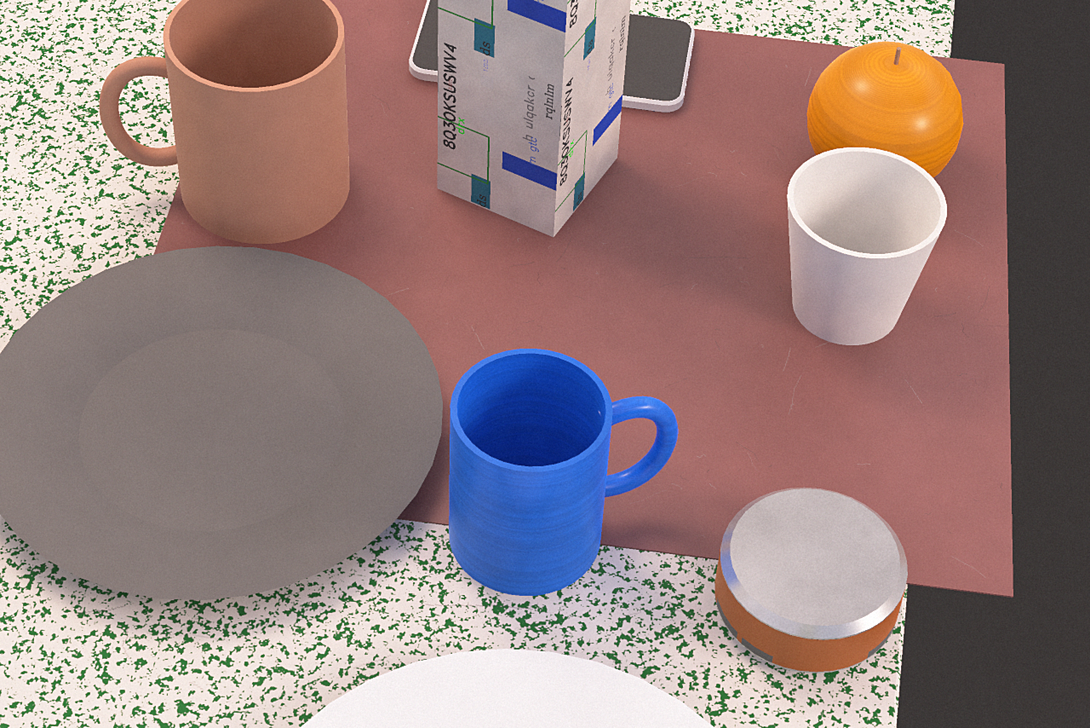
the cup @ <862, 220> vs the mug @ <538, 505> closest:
The mug
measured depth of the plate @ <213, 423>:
106.8 cm
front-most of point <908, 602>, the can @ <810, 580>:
The can @ <810, 580>
